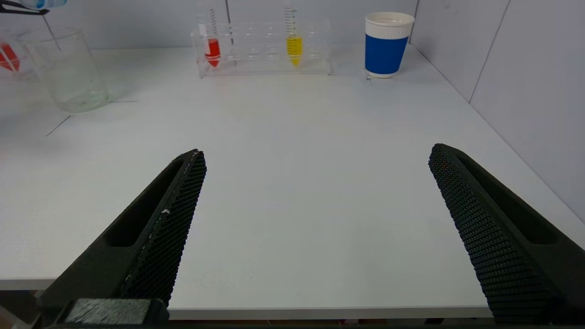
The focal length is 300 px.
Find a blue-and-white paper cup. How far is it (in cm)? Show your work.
Position in the image: (389, 25)
Edge pixels: (365, 44), (405, 45)
Apparent span = sqrt((405 - 365)**2 + (45 - 44)**2) = 40 px
Physical span ~ 6.3 cm
Depth = focal length * physical span / apparent span = 300 * 6.3 / 40 = 47.2 cm
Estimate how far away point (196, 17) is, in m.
0.636
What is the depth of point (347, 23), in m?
0.640
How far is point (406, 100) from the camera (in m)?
0.450
